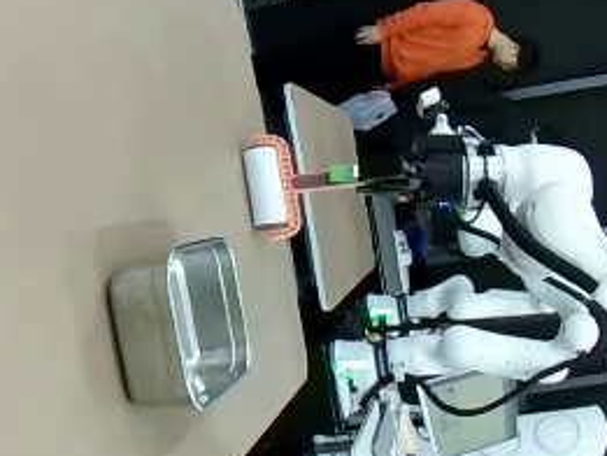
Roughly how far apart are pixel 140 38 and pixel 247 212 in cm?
33.0

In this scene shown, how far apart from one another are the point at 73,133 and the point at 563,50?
3.365 meters

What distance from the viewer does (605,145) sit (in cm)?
358.0

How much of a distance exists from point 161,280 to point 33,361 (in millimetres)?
126

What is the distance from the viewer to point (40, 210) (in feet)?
1.786

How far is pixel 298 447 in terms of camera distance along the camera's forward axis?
7.395 ft

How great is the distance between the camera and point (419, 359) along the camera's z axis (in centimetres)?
221.0

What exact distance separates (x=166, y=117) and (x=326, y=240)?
146.1 cm

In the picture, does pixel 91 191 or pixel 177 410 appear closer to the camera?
pixel 91 191

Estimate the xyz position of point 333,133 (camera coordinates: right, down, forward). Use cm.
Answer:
(10.0, -29.6, 266.8)

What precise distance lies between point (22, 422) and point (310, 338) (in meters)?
1.717

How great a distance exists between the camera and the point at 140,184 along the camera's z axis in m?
0.731

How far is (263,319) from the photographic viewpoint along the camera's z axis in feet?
3.447

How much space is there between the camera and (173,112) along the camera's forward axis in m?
0.853

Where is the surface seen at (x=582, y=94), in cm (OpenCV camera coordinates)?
(125.0, -59.0, 359.9)

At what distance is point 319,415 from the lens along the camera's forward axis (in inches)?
85.38

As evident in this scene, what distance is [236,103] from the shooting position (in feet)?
3.672

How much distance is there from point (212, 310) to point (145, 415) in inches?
5.32

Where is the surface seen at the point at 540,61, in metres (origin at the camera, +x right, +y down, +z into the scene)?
(1.073, -0.735, 3.641)

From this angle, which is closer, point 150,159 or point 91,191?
point 91,191
